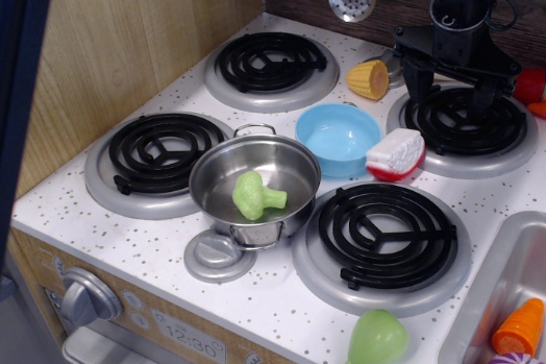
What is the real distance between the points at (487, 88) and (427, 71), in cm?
7.1
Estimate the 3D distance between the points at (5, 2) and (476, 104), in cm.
41.5
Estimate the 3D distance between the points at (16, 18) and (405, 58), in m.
0.39
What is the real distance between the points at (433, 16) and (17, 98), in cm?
34.4
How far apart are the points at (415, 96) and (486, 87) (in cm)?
7.3
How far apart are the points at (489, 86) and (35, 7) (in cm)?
39.1
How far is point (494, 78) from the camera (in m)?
0.48
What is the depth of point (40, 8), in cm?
15.2
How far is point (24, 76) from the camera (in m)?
0.15
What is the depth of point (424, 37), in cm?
49.3
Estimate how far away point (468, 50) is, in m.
0.46
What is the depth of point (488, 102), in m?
0.50
